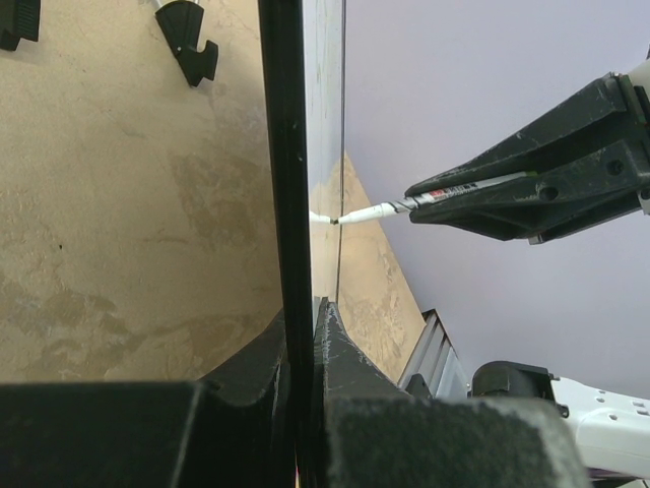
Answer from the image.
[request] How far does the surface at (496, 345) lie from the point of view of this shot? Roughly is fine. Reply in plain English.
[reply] Along the camera's viewing axis, the surface at (496, 345) is 652 millimeters out.
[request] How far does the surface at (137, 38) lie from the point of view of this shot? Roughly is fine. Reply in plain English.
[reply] Along the camera's viewing axis, the surface at (137, 38) is 315 millimeters out.
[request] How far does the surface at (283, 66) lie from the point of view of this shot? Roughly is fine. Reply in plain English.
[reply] Along the camera's viewing axis, the surface at (283, 66) is 65 millimeters out.
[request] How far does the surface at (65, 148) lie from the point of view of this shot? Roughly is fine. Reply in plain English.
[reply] Along the camera's viewing axis, the surface at (65, 148) is 225 millimeters out.
